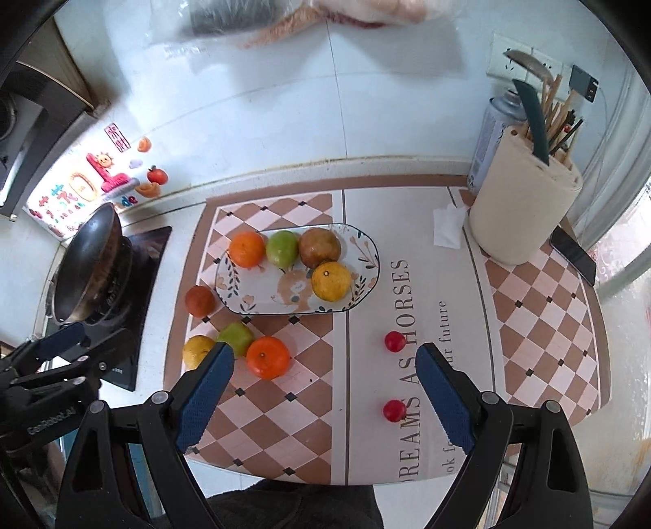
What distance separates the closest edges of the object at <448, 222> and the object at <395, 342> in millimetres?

175

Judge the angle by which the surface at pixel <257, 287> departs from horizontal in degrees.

1

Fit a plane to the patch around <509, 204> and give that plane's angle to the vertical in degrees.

2

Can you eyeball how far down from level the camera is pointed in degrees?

60

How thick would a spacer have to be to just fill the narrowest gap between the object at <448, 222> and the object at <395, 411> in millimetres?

264

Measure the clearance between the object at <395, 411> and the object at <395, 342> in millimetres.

66

